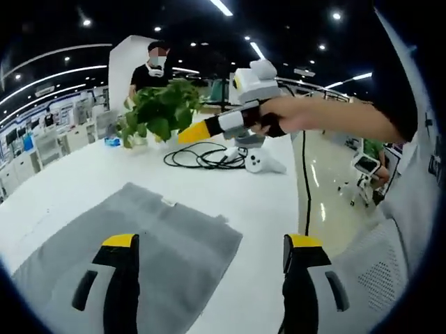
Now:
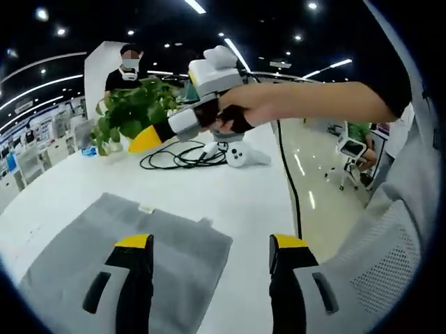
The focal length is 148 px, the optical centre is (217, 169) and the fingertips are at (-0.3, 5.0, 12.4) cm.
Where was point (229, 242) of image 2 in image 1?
[239, 238]
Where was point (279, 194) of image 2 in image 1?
[290, 202]
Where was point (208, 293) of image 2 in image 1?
[215, 281]
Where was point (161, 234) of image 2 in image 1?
[180, 225]
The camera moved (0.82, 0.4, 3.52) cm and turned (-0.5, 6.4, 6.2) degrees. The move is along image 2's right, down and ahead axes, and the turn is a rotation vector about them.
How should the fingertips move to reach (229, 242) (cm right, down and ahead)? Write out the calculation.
Same point in image 1: (239, 238)
Lens distortion: small
With the camera's turn undone = (239, 238) rotated by (0.5, -6.4, -6.2) degrees = (229, 234)
Parallax in y = 234 - 242 = -8 px, too small to triangulate
Estimated depth ≈ 21.2 cm
Right of the camera ≈ 1.9 cm
Down from the camera ≈ 11.7 cm
Offset = (right, down, depth) - fingertips = (1.9, 11.7, 21.2) - (-0.3, 5.0, 12.4) = (2.2, 6.7, 8.8) cm
Between the fingers? no
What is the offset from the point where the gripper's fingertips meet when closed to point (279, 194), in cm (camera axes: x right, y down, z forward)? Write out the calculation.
Same point in image 1: (290, 202)
Lens distortion: small
With the camera's turn undone = (290, 202) rotated by (0.5, -6.4, -6.2) degrees = (273, 192)
Parallax in x = 273 - 279 = -6 px, too small to triangulate
Estimated depth ≈ 32.2 cm
Right of the camera ≈ 14.5 cm
Down from the camera ≈ 6.0 cm
Offset = (right, down, depth) - fingertips = (14.5, 6.0, 32.2) - (-0.3, 5.0, 12.4) = (14.8, 1.0, 19.8) cm
Between the fingers? no
